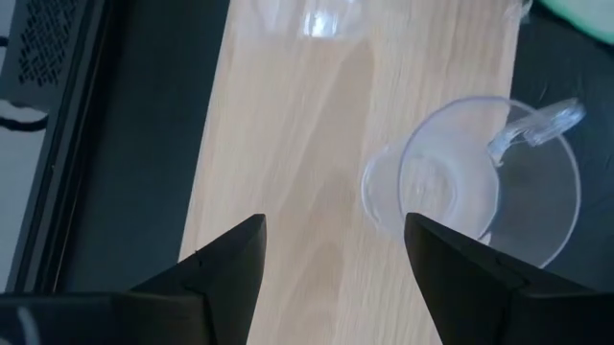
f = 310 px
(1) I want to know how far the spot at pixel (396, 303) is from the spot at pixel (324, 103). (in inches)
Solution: Close to 5.4 inches.
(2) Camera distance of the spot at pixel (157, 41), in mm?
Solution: Depth: 240 millimeters.
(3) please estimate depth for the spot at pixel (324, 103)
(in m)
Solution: I'd say 0.205 meters.
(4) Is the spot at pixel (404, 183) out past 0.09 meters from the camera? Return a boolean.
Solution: true
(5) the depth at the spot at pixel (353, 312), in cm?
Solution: That's 19.6 centimeters.
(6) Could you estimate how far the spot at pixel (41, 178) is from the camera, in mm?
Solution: Close to 224 millimeters.
